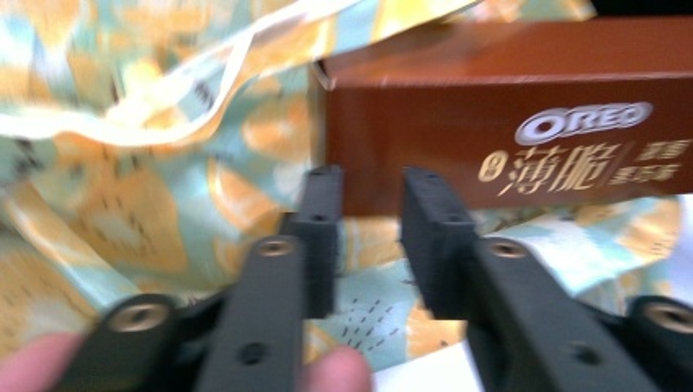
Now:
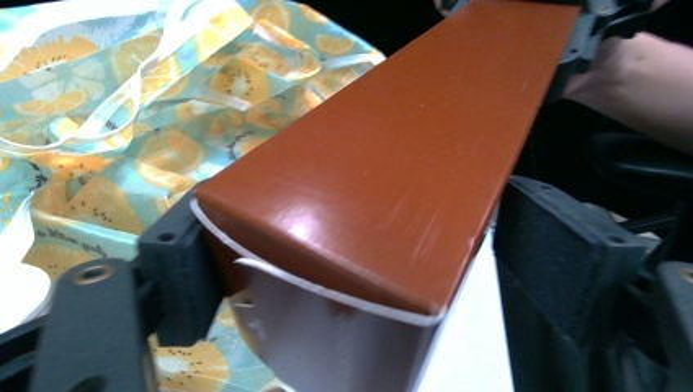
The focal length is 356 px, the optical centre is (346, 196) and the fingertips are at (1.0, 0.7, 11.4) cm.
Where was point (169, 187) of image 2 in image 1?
[243, 224]
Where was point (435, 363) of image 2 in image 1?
out of view
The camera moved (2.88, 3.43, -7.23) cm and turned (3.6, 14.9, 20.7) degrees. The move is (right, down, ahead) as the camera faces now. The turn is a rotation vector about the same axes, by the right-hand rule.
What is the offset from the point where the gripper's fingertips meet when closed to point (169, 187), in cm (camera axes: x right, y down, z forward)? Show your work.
Same point in image 1: (243, 224)
Lens distortion: small
Corrected for the turn = (243, 224) rotated by (-3.6, -14.9, -20.7) degrees = (156, 308)
Disparity in y = 308 - 187 = 121 px
Pixels from centre = 308 - 196 = 112 px
Depth = (focal length * move down - pixels from centre * move ahead) / disparity = (356 * 3.43 - 112 * (-7.23)) / 121 = (1221.08 - (-809.76)) / 121 = 2030.84 / 121 = 16.8 cm
Right of the camera = (x - centre x) * depth / focal length = (169 - 346) * 16.8 / 356 = -8.4 cm
Down from the camera = (y - centre y) * depth / focal length = (187 - 196) * 16.8 / 356 = -0.4 cm
Offset = (right, down, depth) - fingertips = (-8.4, -0.4, 16.8) - (1.0, 0.7, 11.4) = (-9.4, -1.1, 5.4) cm
Between the fingers? no
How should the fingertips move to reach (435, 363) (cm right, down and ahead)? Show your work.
Same point in image 1: out of view, so can't triangulate
Depth by eye ≈ 18.2 cm
Right of the camera = (x - centre x) * depth / focal length = (435 - 346) * 18.2 / 356 = 4.5 cm
Down from the camera = (y - centre y) * depth / focal length = (363 - 196) * 18.2 / 356 = 8.5 cm
Offset = (right, down, depth) - fingertips = (4.5, 8.5, 18.2) - (1.0, 0.7, 11.4) = (3.5, 7.8, 6.8) cm
Between the fingers? no
